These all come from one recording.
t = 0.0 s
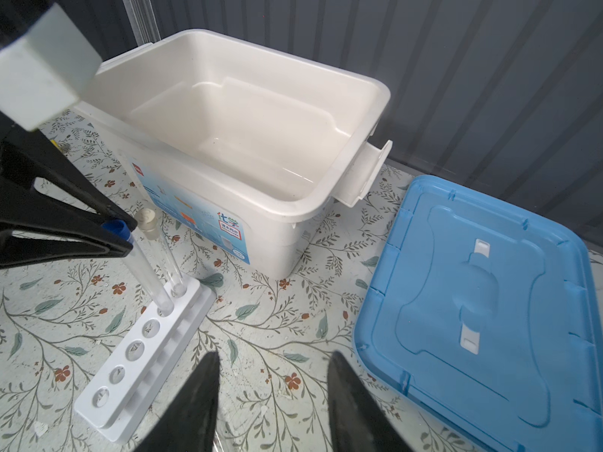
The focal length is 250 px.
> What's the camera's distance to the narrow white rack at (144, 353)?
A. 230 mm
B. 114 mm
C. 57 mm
A
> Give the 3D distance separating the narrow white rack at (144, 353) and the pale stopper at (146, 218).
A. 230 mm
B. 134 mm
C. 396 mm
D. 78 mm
B
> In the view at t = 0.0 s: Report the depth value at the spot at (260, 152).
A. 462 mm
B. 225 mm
A
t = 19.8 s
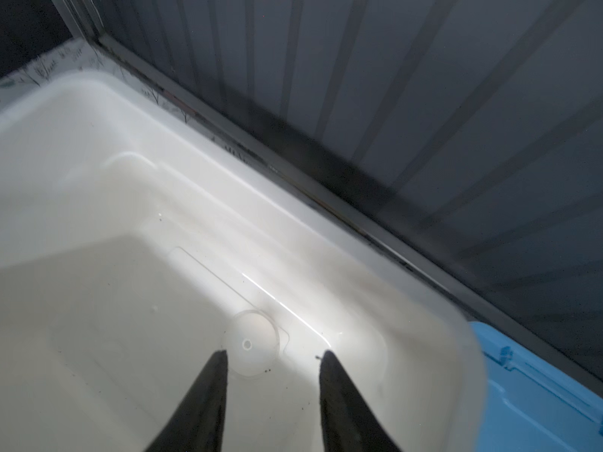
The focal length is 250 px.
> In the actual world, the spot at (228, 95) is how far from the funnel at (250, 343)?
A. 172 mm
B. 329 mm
B
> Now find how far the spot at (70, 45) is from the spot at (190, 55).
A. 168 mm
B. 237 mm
B
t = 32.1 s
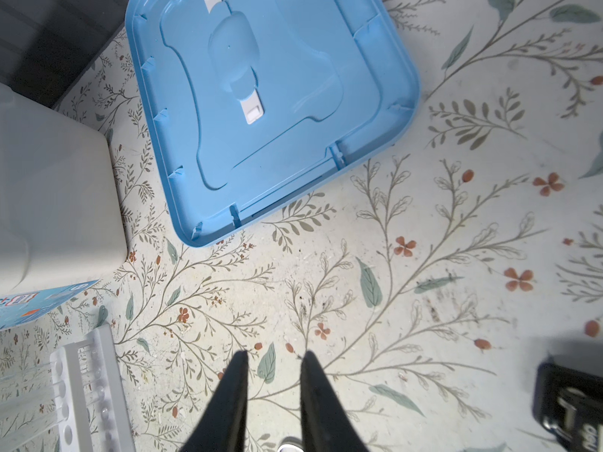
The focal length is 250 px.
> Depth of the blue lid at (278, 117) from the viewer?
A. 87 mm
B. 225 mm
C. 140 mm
B
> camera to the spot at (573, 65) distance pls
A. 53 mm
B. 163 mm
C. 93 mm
B
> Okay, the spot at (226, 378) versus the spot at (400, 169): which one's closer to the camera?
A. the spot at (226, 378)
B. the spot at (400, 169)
A
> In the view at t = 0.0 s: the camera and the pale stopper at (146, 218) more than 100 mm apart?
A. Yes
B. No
A
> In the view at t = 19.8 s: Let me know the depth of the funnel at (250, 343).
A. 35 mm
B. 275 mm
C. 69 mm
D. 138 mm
B
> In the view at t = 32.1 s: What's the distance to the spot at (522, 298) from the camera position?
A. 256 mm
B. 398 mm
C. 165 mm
C
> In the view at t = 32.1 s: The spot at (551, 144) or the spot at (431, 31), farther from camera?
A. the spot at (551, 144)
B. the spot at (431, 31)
B
